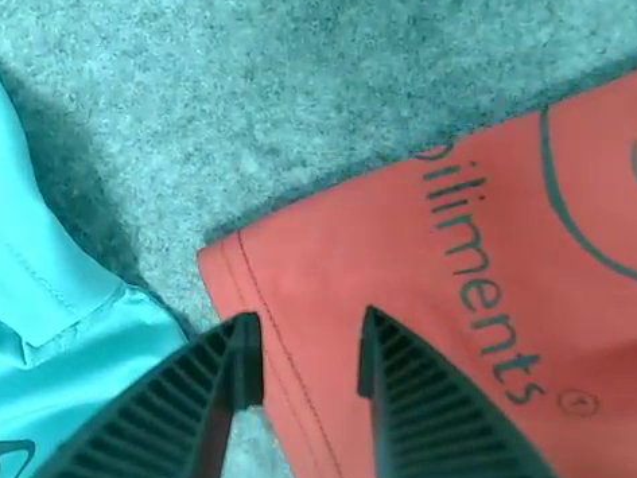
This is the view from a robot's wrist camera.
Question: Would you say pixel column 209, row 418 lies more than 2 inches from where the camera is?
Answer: yes

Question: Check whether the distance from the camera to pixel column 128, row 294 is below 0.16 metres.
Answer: no

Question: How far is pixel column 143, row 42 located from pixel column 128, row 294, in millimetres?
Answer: about 85 millimetres

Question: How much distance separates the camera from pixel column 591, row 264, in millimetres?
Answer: about 193 millimetres

